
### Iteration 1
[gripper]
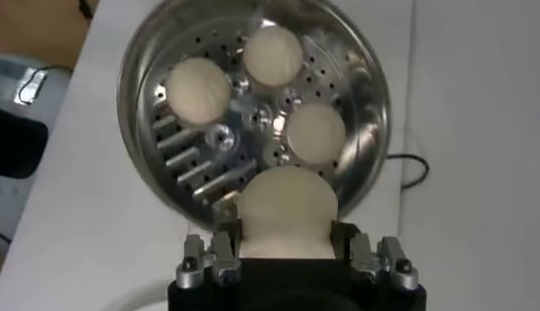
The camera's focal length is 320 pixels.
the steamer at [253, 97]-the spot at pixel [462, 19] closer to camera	The steamer at [253, 97].
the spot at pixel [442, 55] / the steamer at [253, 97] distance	492 millimeters.
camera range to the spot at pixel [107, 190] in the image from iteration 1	488 millimeters.

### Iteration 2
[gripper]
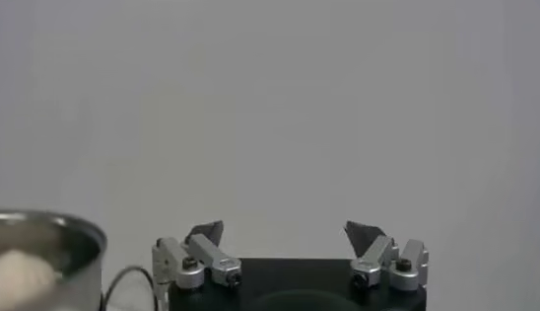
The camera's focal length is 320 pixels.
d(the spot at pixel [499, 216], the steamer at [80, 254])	498 millimeters.
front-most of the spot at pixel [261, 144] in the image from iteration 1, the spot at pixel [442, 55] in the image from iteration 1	The spot at pixel [261, 144] in the image from iteration 1.
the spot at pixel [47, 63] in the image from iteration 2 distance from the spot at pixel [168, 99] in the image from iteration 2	311 millimeters.
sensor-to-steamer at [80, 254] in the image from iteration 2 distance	354 millimeters.
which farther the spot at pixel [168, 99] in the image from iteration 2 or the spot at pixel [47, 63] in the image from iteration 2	The spot at pixel [47, 63] in the image from iteration 2.
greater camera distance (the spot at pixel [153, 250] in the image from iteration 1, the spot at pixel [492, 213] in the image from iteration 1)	The spot at pixel [492, 213] in the image from iteration 1.
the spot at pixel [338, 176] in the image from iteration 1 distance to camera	369 millimeters.
